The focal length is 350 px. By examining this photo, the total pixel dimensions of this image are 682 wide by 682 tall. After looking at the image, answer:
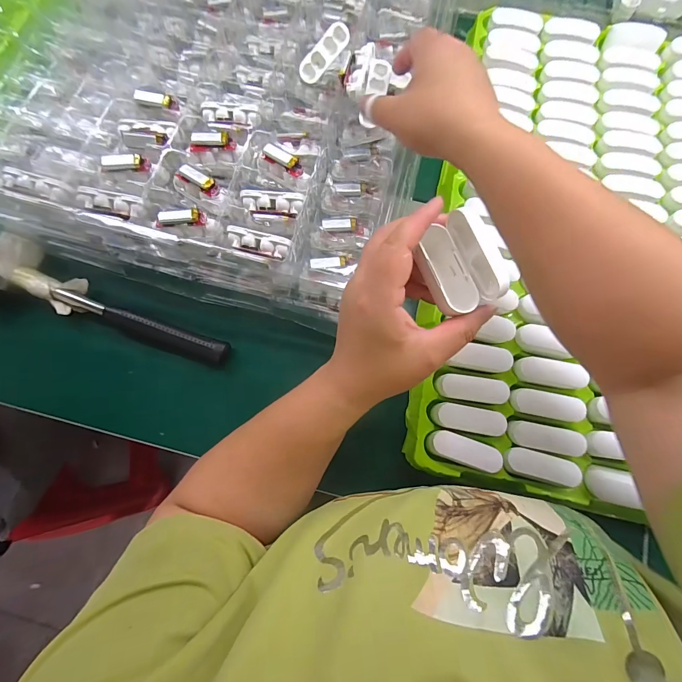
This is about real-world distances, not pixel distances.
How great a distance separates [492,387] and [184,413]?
0.309 metres

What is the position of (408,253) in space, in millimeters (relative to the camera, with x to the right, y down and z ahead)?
(43, -56, 223)

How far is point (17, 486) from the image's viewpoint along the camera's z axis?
0.505 meters

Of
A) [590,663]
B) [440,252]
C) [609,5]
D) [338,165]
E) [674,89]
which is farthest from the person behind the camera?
[609,5]

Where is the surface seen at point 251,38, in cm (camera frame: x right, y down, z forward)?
(-10.4, -35.1, 40.6)

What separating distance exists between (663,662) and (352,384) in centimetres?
19.6

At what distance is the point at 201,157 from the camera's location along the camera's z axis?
0.345 meters

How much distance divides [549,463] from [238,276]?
0.345 meters

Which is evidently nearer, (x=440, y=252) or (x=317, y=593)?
(x=317, y=593)

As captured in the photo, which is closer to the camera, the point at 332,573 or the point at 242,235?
the point at 332,573

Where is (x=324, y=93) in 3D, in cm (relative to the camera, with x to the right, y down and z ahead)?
(-1.9, -28.0, 39.7)

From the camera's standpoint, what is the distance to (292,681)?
0.157 meters

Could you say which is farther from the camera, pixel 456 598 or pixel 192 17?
pixel 192 17

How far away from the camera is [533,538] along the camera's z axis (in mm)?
217

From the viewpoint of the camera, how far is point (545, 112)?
1.343 ft

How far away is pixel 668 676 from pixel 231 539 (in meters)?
0.239

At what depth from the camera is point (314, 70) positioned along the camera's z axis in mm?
357

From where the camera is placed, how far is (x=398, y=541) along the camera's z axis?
21.8cm

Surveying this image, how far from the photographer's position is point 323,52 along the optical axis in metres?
0.350

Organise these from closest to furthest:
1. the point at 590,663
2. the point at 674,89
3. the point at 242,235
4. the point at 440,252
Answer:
the point at 590,663, the point at 440,252, the point at 242,235, the point at 674,89

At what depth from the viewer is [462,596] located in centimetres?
20.7

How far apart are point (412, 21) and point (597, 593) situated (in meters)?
0.573

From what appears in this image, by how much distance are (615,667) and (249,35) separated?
604 millimetres
